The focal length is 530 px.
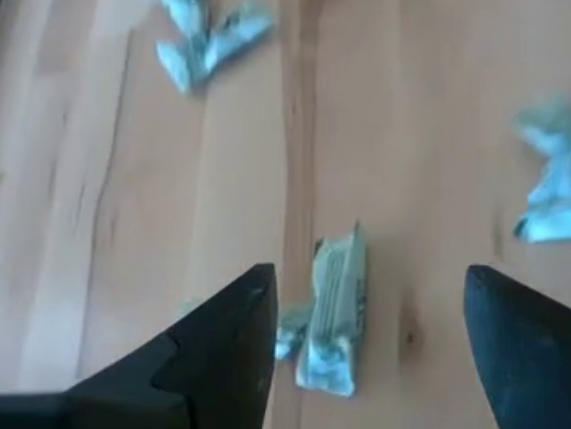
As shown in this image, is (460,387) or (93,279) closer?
(460,387)

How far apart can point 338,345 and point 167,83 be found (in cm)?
15.2

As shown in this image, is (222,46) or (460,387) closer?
(460,387)

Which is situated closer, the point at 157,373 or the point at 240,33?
the point at 157,373

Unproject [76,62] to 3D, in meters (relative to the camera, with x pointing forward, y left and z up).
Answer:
(0.287, 0.112, 0.082)

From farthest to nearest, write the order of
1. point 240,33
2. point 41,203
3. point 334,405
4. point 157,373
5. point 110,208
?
point 41,203 → point 110,208 → point 240,33 → point 334,405 → point 157,373

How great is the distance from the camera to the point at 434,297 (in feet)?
0.53

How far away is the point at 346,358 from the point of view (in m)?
0.16

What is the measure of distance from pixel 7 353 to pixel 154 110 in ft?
0.43

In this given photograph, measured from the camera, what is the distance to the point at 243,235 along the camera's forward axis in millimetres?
203

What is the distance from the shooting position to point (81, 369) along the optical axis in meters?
0.23

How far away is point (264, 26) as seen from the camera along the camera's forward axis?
0.22 metres

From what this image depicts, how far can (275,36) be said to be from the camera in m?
0.22

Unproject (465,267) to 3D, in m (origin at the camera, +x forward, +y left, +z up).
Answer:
(0.158, -0.055, -0.016)

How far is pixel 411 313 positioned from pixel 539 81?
0.279 feet

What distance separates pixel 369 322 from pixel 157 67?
162 millimetres

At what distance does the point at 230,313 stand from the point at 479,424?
9.9cm

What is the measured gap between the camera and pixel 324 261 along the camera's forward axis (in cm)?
17.6

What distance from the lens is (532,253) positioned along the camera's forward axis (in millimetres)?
150

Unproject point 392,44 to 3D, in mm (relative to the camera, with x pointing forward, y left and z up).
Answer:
(193, -40, 64)

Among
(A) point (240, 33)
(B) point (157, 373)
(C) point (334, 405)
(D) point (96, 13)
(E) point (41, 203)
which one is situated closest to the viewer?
(B) point (157, 373)

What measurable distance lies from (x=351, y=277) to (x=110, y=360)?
4.40 inches

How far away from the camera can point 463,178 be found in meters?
0.17
